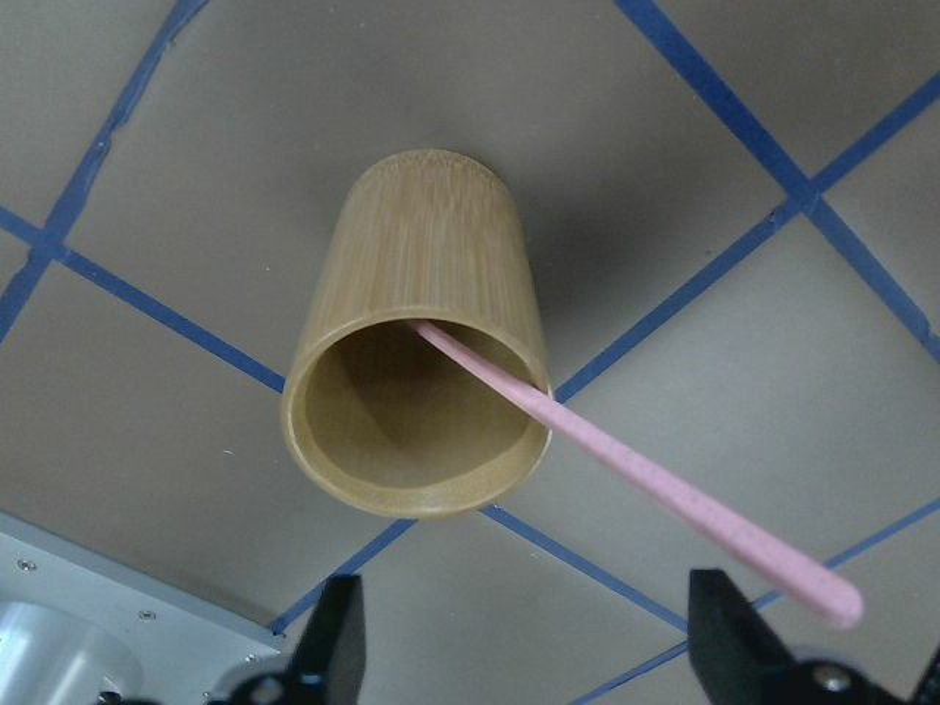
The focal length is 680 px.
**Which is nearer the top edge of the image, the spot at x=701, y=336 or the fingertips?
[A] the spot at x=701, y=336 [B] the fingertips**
[A] the spot at x=701, y=336

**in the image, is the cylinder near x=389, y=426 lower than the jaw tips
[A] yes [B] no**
[B] no

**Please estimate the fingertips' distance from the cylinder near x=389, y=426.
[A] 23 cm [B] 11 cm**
[B] 11 cm

